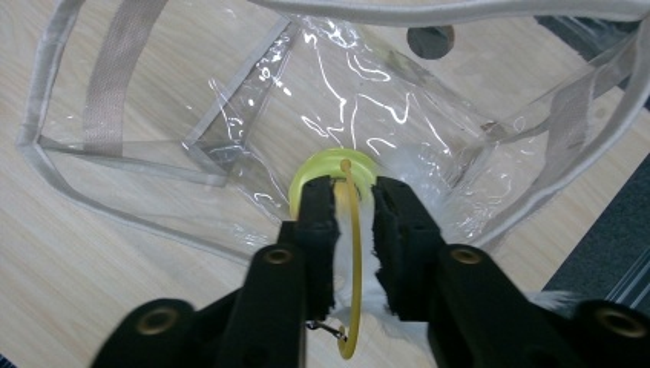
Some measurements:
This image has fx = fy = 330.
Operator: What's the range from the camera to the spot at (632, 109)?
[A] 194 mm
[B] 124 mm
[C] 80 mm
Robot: [B] 124 mm
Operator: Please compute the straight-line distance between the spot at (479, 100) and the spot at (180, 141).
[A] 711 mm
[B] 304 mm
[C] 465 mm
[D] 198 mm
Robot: [B] 304 mm
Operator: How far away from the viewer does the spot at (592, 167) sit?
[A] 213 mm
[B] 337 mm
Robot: [B] 337 mm
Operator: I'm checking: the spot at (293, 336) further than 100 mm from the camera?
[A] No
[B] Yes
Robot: [A] No
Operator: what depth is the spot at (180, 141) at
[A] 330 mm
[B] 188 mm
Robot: [A] 330 mm
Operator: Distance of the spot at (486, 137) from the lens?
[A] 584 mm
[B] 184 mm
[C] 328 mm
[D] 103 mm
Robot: [C] 328 mm
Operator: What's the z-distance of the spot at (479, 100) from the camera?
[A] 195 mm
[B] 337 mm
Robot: [B] 337 mm
